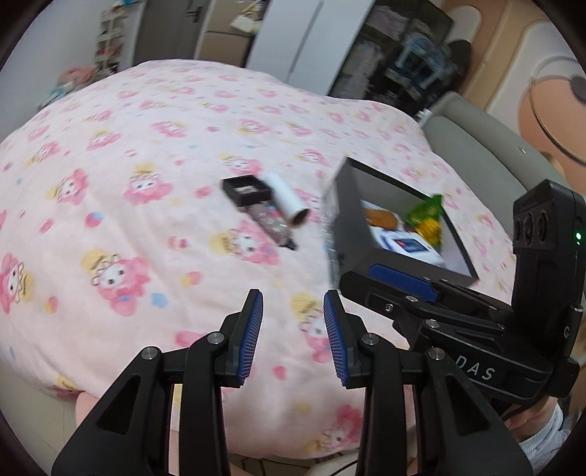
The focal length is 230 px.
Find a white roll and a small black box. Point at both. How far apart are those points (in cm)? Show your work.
White roll: at (284, 200), depth ≈ 37.6 cm
Small black box: at (247, 190), depth ≈ 36.4 cm
Offset in the image plane ≈ 6.3 cm
Depth offset = 37.6 - 36.4 = 1.2 cm
Straight-line distance = √(offset in the image plane² + depth offset²) = √(6.3² + 1.2²) = 6.4 cm
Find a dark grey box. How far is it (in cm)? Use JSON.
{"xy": [353, 234], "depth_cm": 32.0}
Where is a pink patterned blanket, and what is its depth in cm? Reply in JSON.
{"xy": [128, 205], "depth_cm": 27.2}
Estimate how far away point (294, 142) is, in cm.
58.9
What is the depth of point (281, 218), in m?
0.39
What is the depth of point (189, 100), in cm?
56.7
